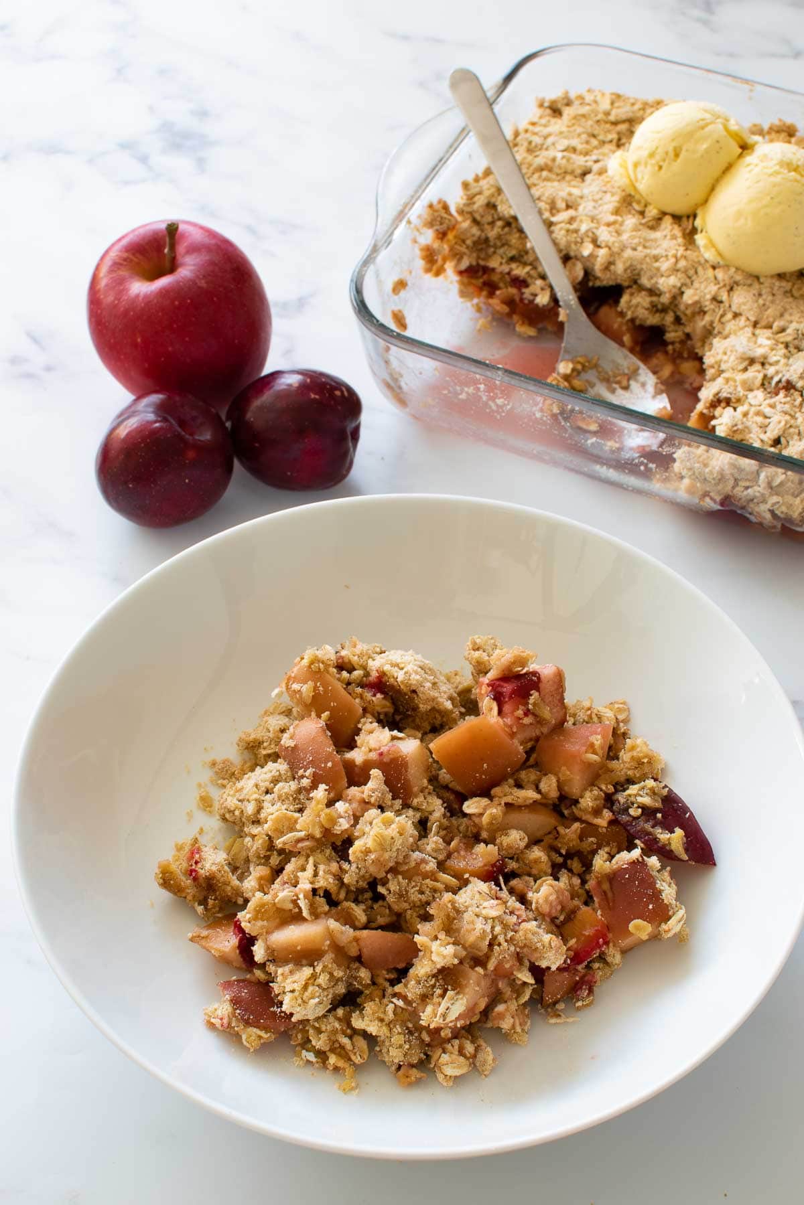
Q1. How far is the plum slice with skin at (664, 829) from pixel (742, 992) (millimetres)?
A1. 57mm

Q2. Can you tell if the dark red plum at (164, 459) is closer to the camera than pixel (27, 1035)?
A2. no

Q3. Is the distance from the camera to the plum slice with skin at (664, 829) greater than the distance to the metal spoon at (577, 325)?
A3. no

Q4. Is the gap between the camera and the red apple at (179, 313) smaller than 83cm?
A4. yes

